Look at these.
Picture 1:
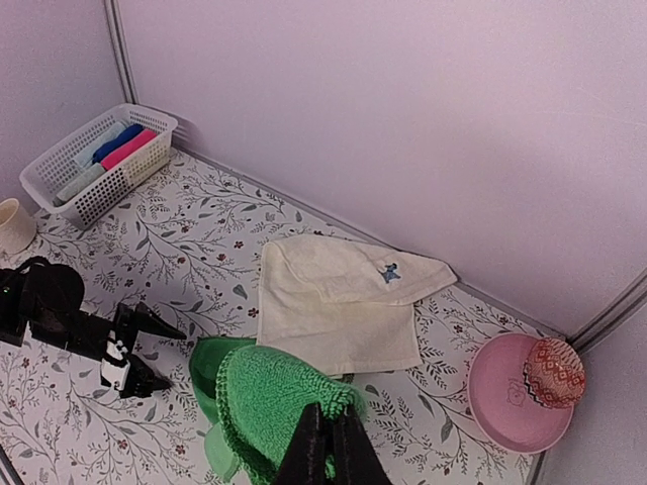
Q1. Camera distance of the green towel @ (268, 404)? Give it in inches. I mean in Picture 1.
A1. 4

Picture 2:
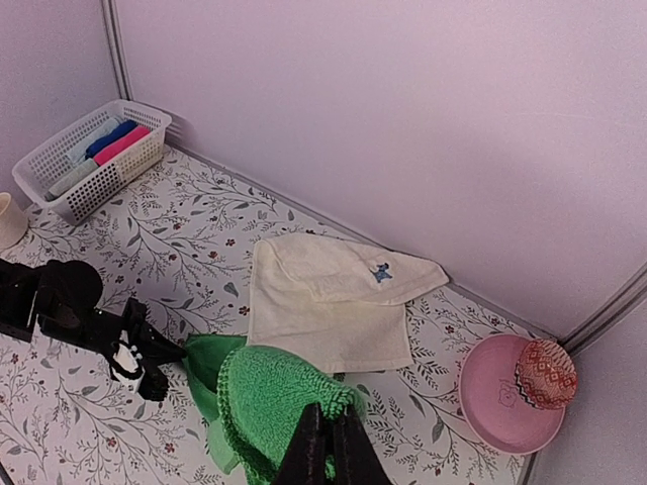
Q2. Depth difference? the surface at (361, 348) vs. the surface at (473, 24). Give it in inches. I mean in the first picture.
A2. 7

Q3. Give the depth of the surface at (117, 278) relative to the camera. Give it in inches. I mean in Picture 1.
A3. 21

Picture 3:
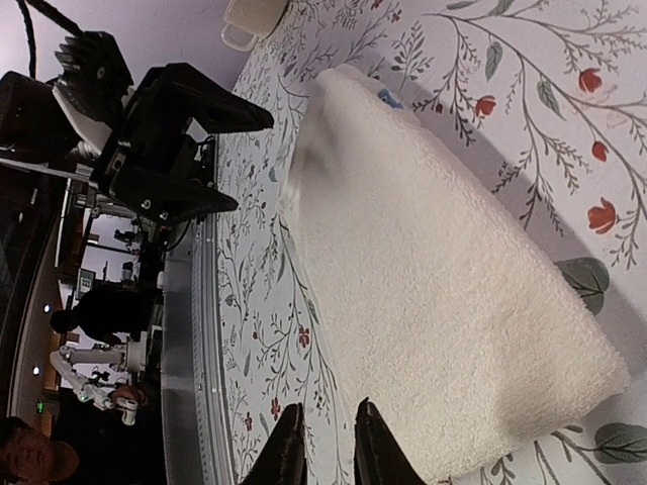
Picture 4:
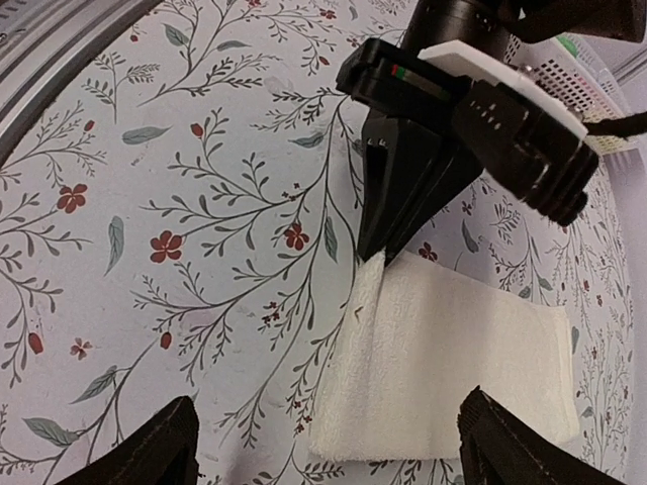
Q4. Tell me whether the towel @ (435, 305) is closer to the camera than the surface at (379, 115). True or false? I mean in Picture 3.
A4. True.

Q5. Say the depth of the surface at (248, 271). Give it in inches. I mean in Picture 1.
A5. 22

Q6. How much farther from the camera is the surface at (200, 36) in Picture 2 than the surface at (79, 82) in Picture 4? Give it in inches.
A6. 15

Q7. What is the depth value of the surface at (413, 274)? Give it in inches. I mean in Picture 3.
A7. 6

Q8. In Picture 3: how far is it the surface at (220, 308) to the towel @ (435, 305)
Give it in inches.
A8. 14

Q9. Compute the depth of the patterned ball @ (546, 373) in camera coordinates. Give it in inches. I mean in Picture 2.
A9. 18

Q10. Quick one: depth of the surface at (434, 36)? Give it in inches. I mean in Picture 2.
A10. 14

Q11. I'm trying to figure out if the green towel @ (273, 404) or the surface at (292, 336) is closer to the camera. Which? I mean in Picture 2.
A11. green towel @ (273, 404)

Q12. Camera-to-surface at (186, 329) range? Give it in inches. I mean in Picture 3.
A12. 23

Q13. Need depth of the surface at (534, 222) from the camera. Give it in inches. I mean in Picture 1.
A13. 17

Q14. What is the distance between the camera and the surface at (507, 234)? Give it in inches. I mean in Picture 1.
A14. 19

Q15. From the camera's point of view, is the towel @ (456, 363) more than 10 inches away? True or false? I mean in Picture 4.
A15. False.

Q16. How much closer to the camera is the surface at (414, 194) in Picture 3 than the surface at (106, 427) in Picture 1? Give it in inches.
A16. 9

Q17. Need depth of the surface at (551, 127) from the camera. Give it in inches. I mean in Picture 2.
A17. 14

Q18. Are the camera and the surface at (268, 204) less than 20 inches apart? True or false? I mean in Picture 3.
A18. True.

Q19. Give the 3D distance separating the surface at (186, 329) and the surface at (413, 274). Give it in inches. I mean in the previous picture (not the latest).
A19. 21

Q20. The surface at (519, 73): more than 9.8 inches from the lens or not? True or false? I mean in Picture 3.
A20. False.

